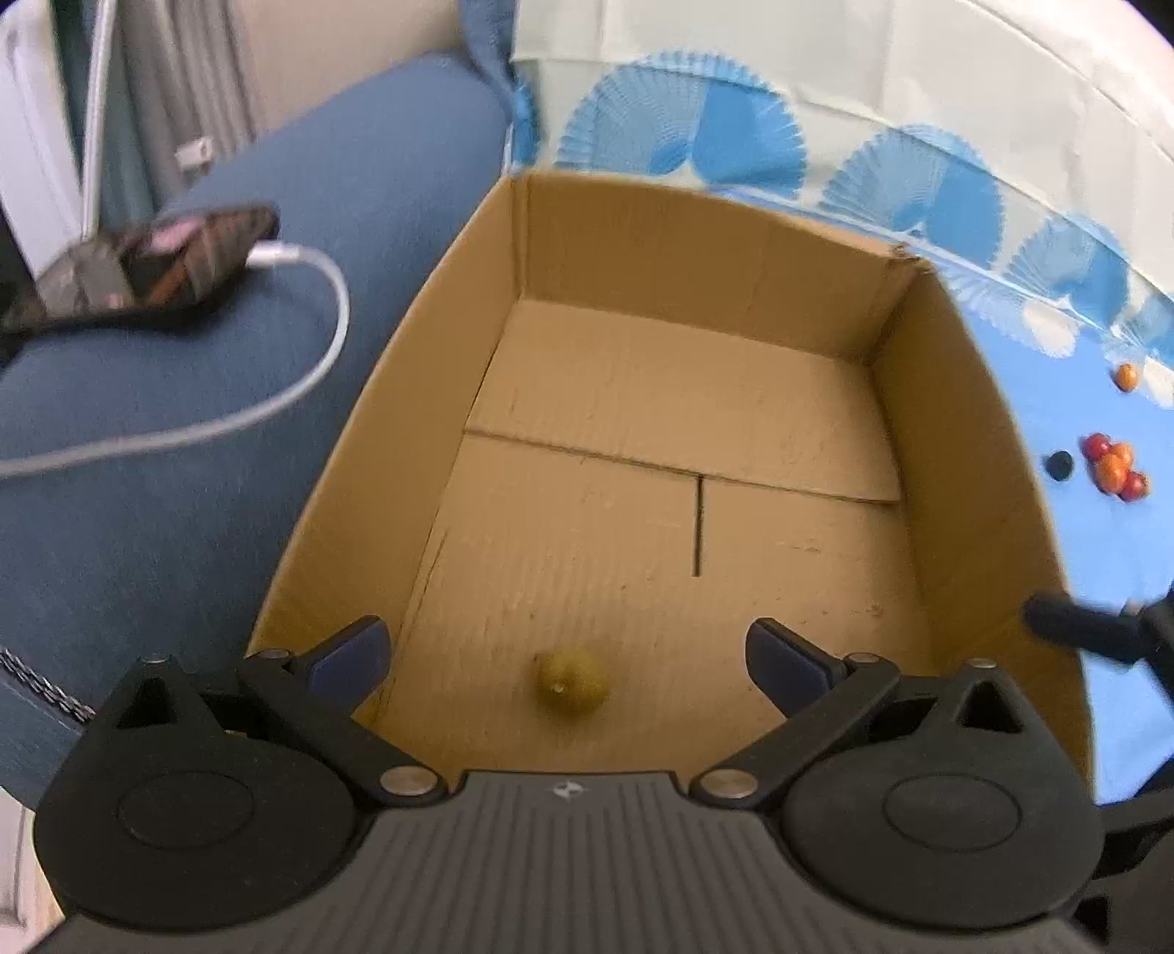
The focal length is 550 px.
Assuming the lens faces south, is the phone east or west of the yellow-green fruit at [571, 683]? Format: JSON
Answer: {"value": "east"}
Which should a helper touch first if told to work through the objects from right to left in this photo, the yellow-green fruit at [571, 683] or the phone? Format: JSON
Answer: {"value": "the yellow-green fruit"}
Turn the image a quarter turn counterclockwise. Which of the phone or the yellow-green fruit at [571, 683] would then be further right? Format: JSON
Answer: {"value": "the yellow-green fruit"}
